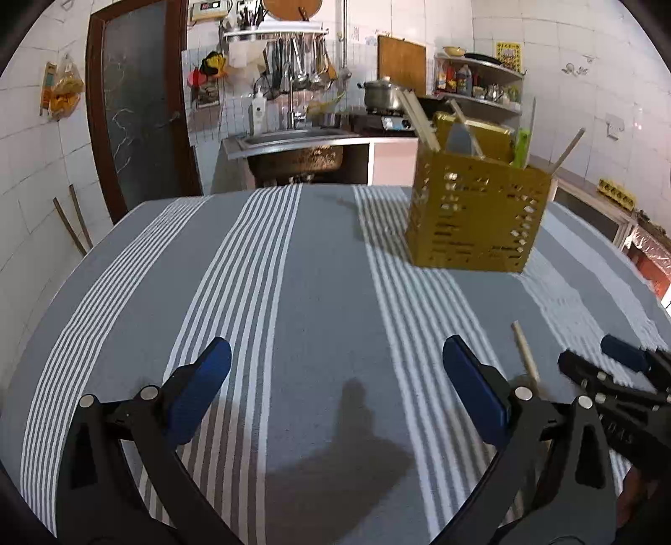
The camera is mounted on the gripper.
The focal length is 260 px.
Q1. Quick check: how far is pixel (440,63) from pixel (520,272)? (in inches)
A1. Looks like 81 inches.

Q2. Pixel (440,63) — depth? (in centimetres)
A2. About 144 centimetres from the camera.

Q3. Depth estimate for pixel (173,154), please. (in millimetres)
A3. Pixel (173,154) sits about 1172 millimetres away.

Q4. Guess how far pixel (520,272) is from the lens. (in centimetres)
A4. It's roughly 27 centimetres from the lens.

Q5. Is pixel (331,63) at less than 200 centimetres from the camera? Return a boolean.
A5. True

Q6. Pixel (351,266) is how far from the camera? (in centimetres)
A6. Pixel (351,266) sits about 27 centimetres away.

